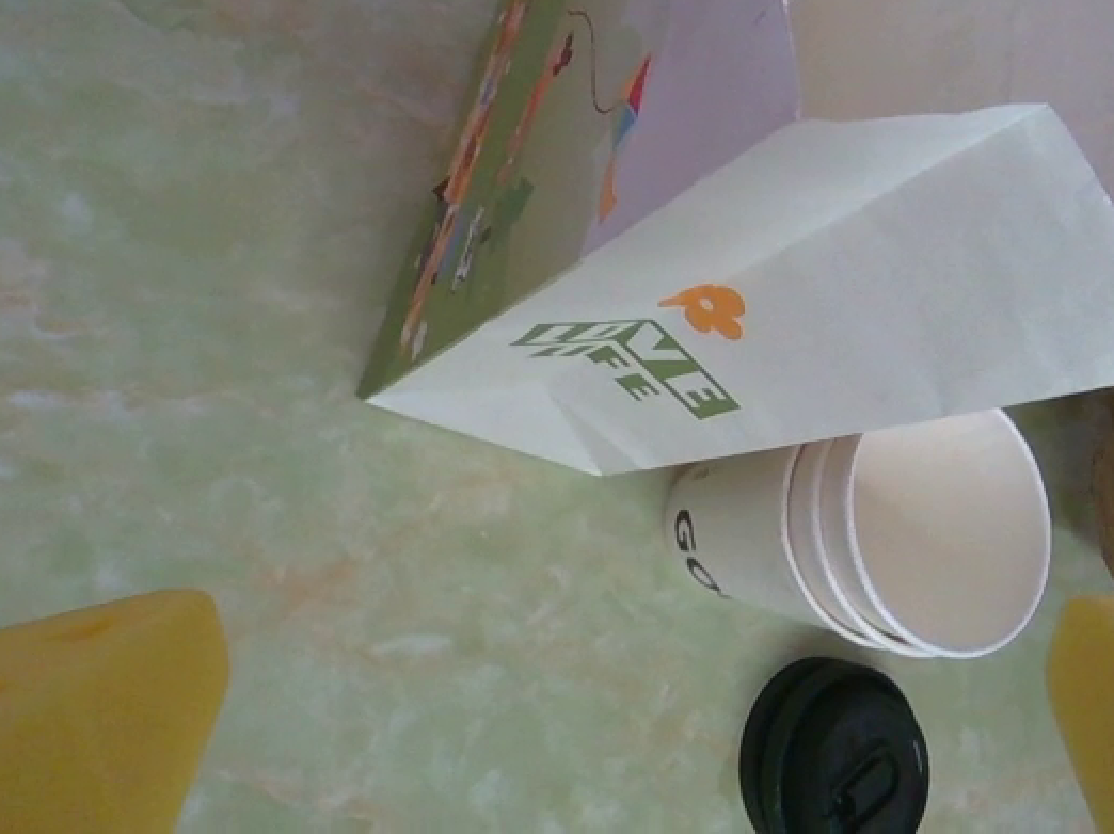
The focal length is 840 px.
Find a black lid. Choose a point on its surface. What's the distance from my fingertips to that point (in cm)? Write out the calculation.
Where the fingertips would meet: pixel (635, 583), depth ≈ 9.5 cm
Black lid: pixel (831, 754), depth ≈ 34.7 cm
Ahead = object depth - fingertip depth = 34.7 - 9.5 = 25.2 cm
Right of the fingertips ≈ 8.5 cm
Down from the fingertips ≈ 15.1 cm
Straight-line distance = sqrt(ahead^2 + right^2 + down^2) = sqrt(25.2^2 + 8.5^2 + 15.1^2) = 30.6 cm
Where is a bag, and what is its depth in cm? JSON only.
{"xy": [765, 199], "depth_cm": 14.7}
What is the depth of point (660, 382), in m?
0.265
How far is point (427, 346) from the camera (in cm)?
26.0
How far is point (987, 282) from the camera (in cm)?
16.1
